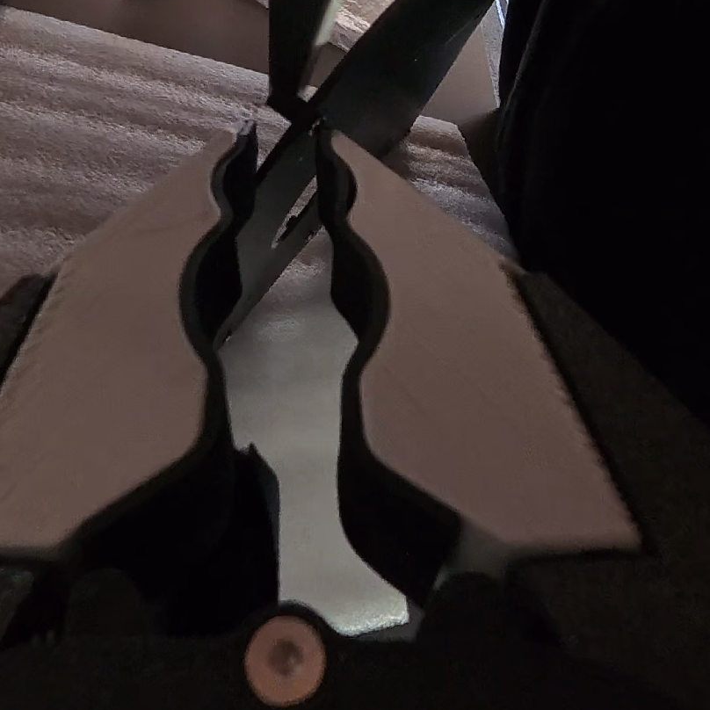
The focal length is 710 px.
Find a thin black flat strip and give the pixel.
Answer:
(402, 43)

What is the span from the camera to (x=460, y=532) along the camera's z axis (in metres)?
0.072

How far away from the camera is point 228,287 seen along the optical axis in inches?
4.16

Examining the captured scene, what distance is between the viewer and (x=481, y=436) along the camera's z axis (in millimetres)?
78

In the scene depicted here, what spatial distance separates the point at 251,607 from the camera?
218 millimetres

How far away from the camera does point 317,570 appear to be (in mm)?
244

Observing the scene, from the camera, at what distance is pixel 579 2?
29.9cm

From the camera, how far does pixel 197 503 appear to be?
0.074m

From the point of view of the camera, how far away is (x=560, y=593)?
2.66 inches
